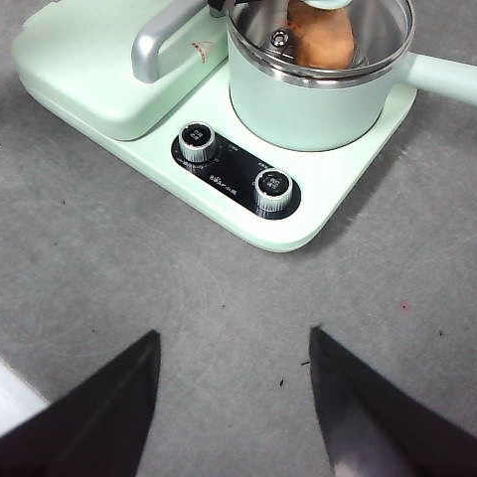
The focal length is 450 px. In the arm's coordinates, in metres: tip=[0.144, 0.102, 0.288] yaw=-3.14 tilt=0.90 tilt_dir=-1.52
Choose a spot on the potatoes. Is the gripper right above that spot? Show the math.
Potatoes: at (320, 38)
Going straight down, the gripper lands at: (249, 447)
Error right in the image ~ 0.062 m
Error up in the image ~ 0.291 m
Image right, in the arm's axes = (cos(yaw), sin(yaw)) = (cos(-3.14), sin(-3.14)) = (-1.000, -0.002)
Image up, in the arm's axes = (-sin(yaw), cos(yaw)) = (0.002, -1.000)
Move = error right * image right + error up * image up = 0.062 * (-1.000, -0.002) + 0.291 * (0.002, -1.000) = (-0.061, -0.291) m
Target = tip + move = (0.144, 0.102) + (-0.061, -0.291) = (0.083, -0.189) m
Distance to move = sqrt((-0.061)**2 + (-0.291)**2) = 0.297 m
Lined up (within 0.02 m)? 0.297 >= 0.02, so no
